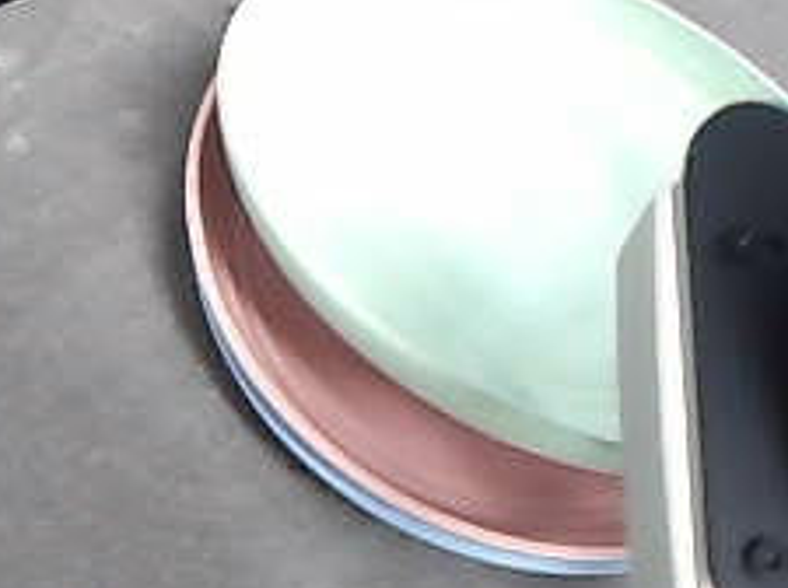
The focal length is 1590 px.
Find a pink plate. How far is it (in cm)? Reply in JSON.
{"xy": [443, 481], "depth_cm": 41.5}
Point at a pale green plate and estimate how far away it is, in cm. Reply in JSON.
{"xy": [457, 113], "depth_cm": 46.7}
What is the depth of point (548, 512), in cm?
41.7
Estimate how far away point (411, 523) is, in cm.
41.1
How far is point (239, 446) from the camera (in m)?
0.43
